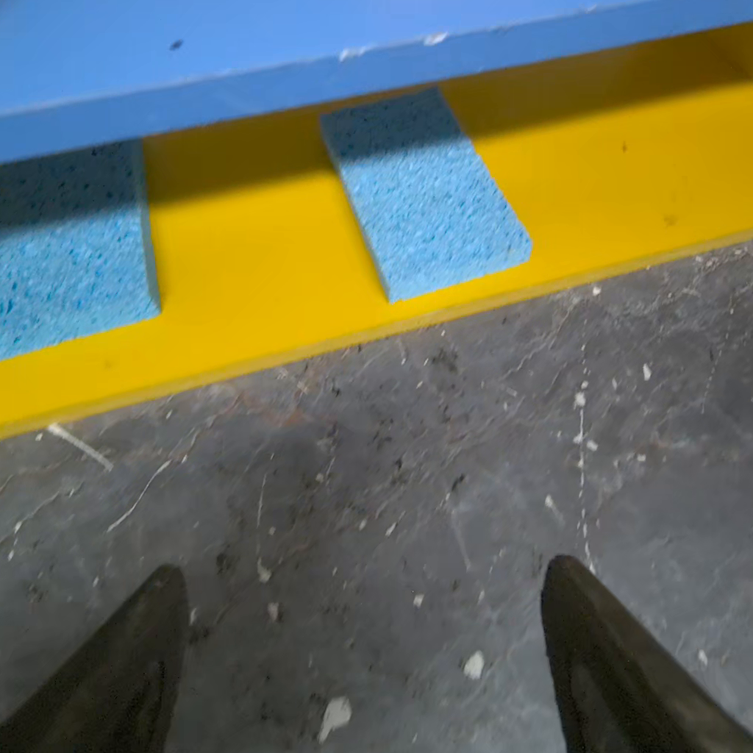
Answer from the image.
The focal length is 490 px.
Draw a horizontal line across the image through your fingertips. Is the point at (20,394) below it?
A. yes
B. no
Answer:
B.
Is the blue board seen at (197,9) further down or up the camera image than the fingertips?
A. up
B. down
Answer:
A.
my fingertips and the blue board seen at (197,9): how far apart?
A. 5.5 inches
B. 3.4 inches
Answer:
A.
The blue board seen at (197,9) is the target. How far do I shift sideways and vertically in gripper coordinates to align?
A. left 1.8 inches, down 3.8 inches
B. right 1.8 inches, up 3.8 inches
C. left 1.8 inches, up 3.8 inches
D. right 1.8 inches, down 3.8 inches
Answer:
C.
